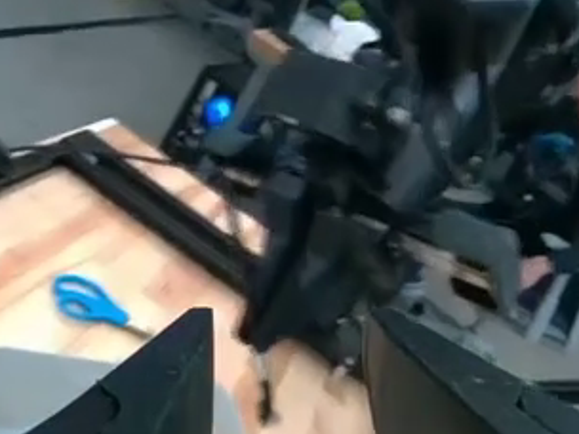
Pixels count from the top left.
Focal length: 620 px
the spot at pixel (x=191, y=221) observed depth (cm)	78
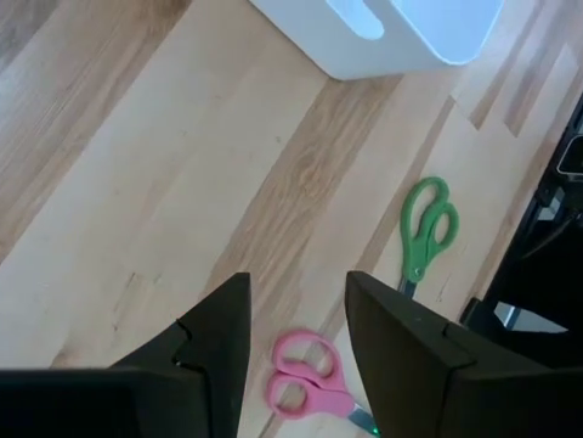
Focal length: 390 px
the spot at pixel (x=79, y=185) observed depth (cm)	18
